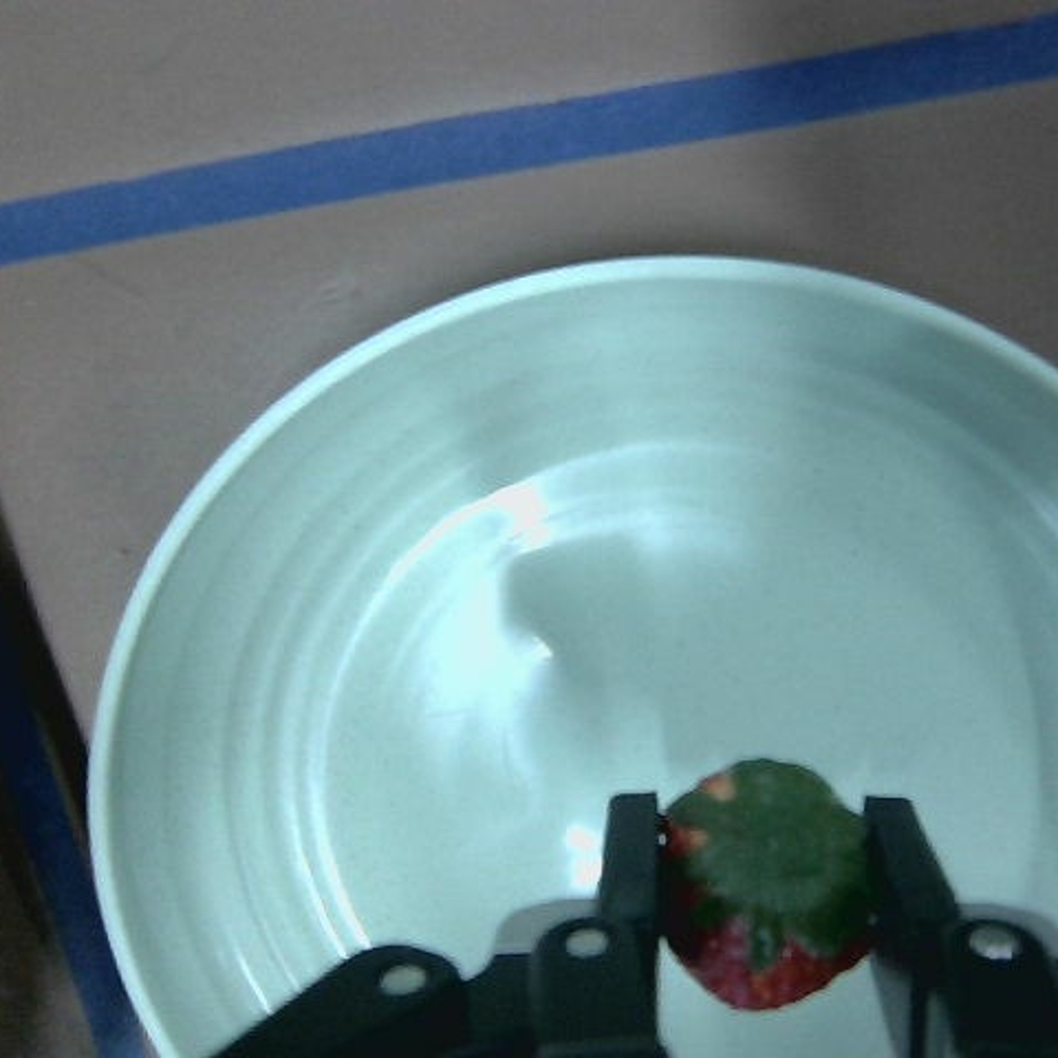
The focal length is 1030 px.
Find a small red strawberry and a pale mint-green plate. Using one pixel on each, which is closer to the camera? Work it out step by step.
Small red strawberry: at (765, 849), depth ≈ 13.9 cm
Pale mint-green plate: at (613, 527), depth ≈ 17.8 cm
Comparison: 13.9 < 17.8
Answer: small red strawberry
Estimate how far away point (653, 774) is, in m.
0.188
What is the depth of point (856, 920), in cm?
13.5
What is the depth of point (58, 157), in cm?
16.9
